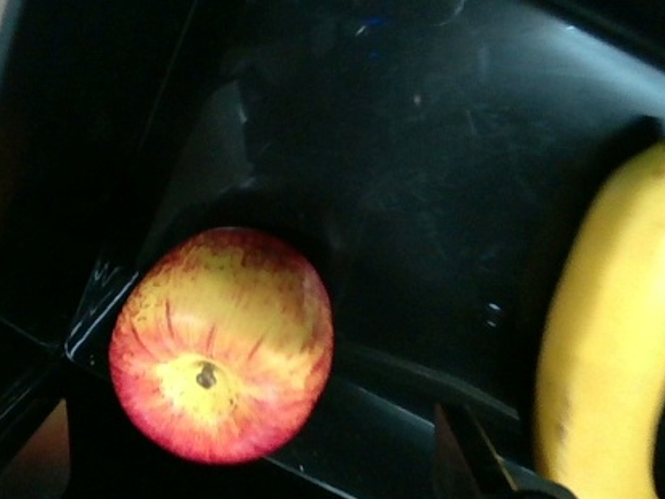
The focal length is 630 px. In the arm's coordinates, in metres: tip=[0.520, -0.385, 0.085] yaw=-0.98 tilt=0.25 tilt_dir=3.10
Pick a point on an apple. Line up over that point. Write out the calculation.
Apple: pixel (223, 342)
Where the gripper would land: (267, 383)
Error right in the picture ≈ -0.012 m
Error up in the picture ≈ 0.014 m
Picture right, in the arm's axes = (cos(yaw), sin(yaw)) = (cos(-0.98), sin(-0.98)) = (0.557, -0.830)
Picture up, in the arm's axes = (-sin(yaw), cos(yaw)) = (0.830, 0.557)
Move = error right × picture right + error up × picture up = -0.012 × (0.557, -0.830) + 0.014 × (0.830, 0.557) = (0.005, 0.018) m
New position = tip + move = (0.520, -0.385) + (0.005, 0.018) = (0.525, -0.367) m
Length of the move = √(0.005² + 0.018²) = 0.019 m
Lined up already (within 0.02 m)? 0.019 < 0.02, so yes
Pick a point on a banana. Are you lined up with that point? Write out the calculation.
Banana: pixel (641, 269)
Where the gripper would land: (267, 383)
Error right in the picture ≈ 0.110 m
Error up in the picture ≈ 0.032 m
Picture right, in the arm's axes = (cos(yaw), sin(yaw)) = (cos(-0.98), sin(-0.98)) = (0.557, -0.830)
Picture up, in the arm's axes = (-sin(yaw), cos(yaw)) = (0.830, 0.557)
Move = error right × picture right + error up × picture up = 0.110 × (0.557, -0.830) + 0.032 × (0.830, 0.557) = (0.088, -0.073) m
New position = tip + move = (0.520, -0.385) + (0.088, -0.073) = (0.608, -0.458) m
Length of the move = √(0.088² + (-0.073)²) = 0.114 m
Lined up (within 0.02 m)? 0.114 ≥ 0.02, so no
